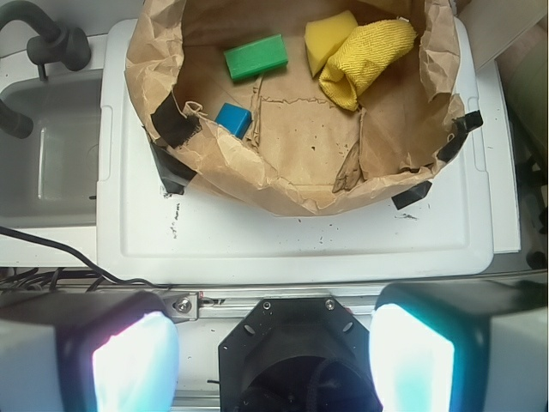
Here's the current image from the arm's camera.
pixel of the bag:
282,185
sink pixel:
43,147
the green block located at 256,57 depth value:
288 millimeters
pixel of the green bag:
not in frame
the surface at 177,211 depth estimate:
299 millimeters
